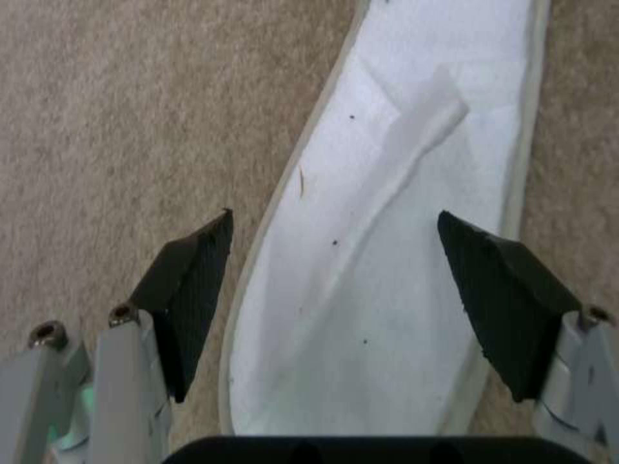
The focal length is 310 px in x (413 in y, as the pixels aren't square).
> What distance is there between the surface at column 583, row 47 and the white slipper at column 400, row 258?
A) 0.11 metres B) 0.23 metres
A
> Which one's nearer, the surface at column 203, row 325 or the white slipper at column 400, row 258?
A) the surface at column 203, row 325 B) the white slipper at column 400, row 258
A
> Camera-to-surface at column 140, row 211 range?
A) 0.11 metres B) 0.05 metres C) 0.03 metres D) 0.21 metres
D
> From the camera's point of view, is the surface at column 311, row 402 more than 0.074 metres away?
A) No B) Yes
B
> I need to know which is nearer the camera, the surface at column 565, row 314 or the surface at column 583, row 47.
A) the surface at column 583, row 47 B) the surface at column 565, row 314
B
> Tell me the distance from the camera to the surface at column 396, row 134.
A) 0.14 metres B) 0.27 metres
A
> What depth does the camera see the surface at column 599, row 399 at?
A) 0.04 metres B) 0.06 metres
B
